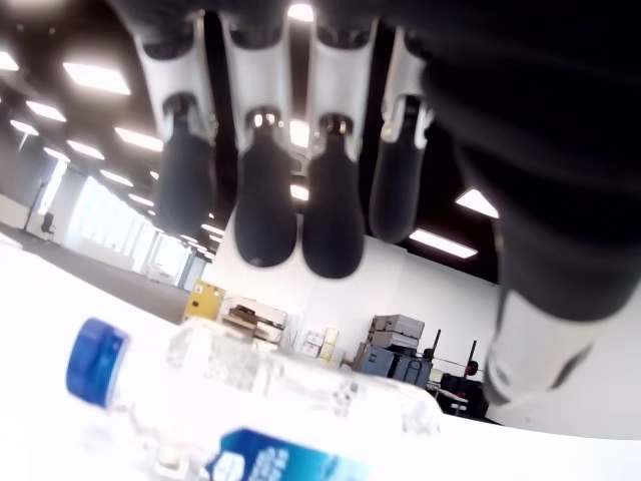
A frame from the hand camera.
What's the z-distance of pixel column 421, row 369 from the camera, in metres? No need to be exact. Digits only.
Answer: 3.8
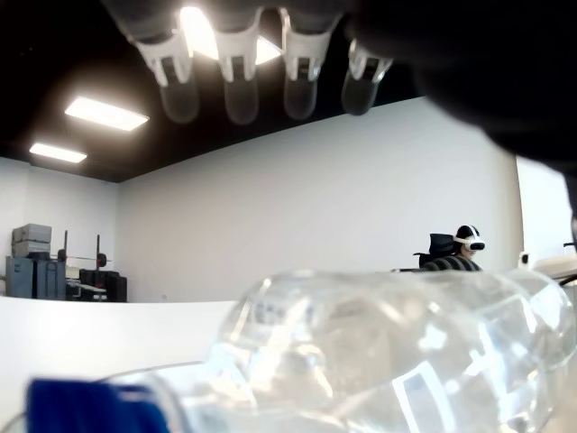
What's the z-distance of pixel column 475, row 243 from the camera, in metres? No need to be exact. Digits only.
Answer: 2.1
